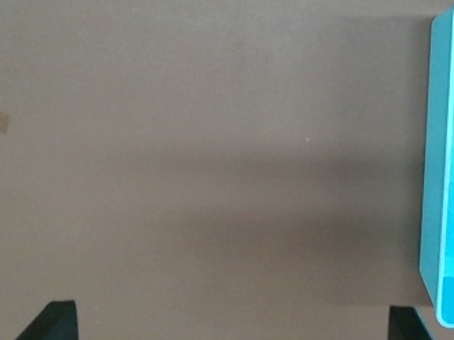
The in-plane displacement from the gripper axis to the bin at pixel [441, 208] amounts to 18 centimetres right and 6 centimetres down.
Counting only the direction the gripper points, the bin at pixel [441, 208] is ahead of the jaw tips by 35 centimetres.
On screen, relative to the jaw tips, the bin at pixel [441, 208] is higher.
